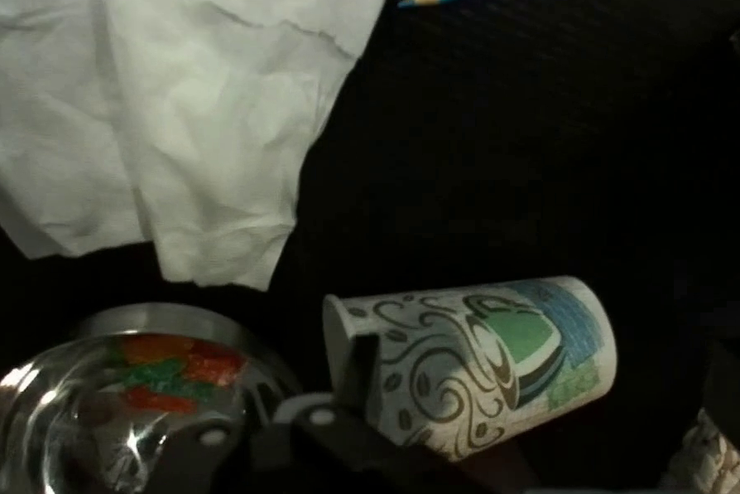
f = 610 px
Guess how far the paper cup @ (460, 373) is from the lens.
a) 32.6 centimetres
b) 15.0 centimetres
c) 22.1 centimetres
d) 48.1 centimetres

c) 22.1 centimetres

